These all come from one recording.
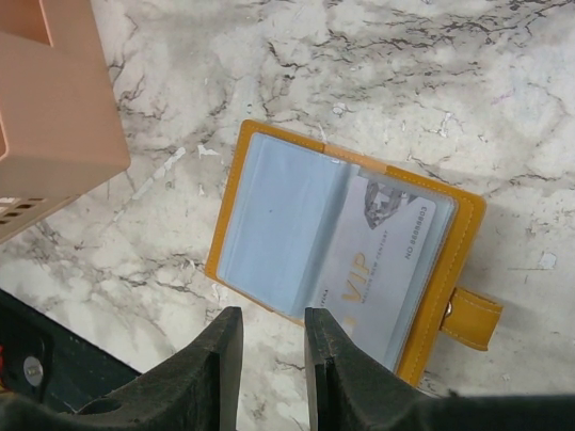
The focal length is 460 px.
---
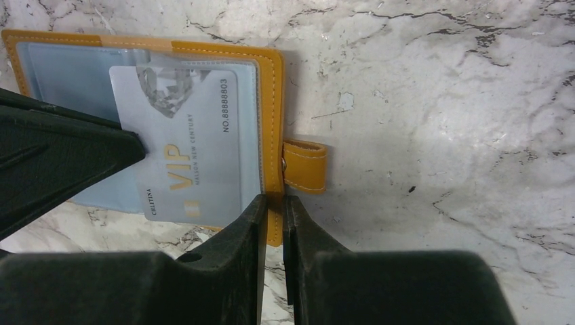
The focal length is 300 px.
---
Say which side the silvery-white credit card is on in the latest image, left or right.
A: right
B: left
B: left
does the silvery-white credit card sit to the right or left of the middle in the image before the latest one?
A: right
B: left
A: right
